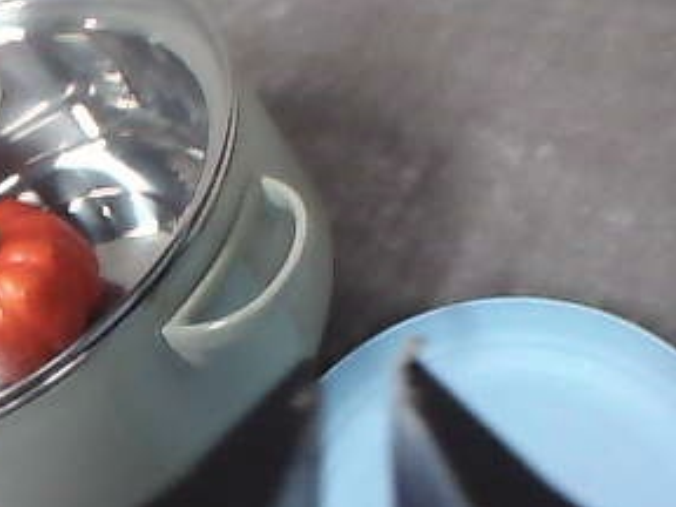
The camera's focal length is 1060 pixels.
**Question:** distance from the plate near column 599, row 442 to pixel column 418, row 386 in cm? Reply in plain English.
**Answer:** About 32.1 cm apart.

**Question:** Tell me the distance from the viewpoint to the plate near column 599, row 442. (in cm) Reply in plain English.
**Answer:** Approximately 42.3 cm.

**Question:** Depth to pixel column 526, row 146, please. (in cm) Reply in plain English.
**Answer:** About 52.8 cm.

**Question:** Could you estimate how far the lid near column 97, row 90 is from the camera in cm? Reply in plain English.
**Answer:** Roughly 50.3 cm from the viewpoint.

**Question:** Find the distance between pixel column 559, row 374 and the camera. (in cm) Reply in plain English.
**Answer:** 44.3 cm or so.

**Question:** 40 cm — is pixel column 278, row 80 closer than that to the camera? Write 1 for yes and 0 for no.
**Answer:** 0

**Question:** Checking: how far is pixel column 559, row 374 from the lid near column 97, row 90 in cm? Reply in plain English.
**Answer:** Estimated: 25.1 cm.

